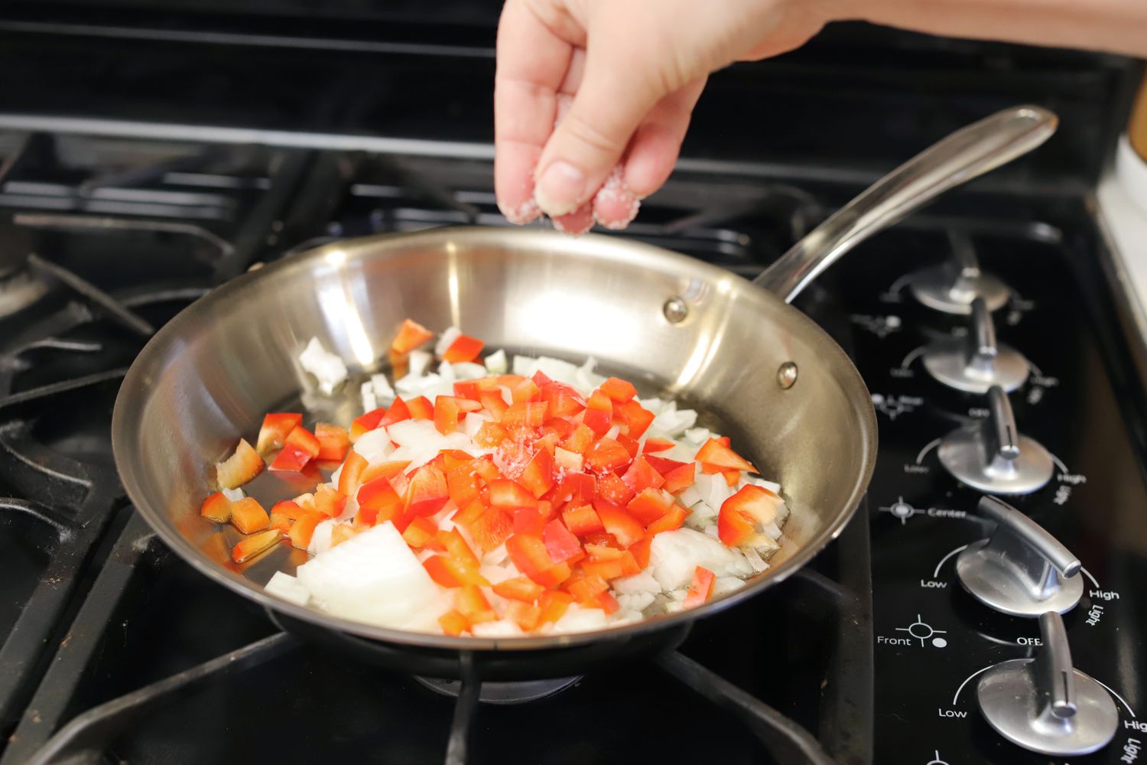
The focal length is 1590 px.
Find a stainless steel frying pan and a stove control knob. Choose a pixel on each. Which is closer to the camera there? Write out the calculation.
Stainless steel frying pan: pixel (532, 314), depth ≈ 69.8 cm
Stove control knob: pixel (1047, 700), depth ≈ 50.6 cm
Depths: 50.6 < 69.8
Answer: stove control knob
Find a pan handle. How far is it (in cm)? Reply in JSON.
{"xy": [910, 193], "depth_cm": 65.3}
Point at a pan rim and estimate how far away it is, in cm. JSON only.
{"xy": [438, 639], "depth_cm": 46.5}
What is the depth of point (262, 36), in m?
0.808
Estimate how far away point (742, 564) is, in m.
0.575
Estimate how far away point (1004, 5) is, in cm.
62.3
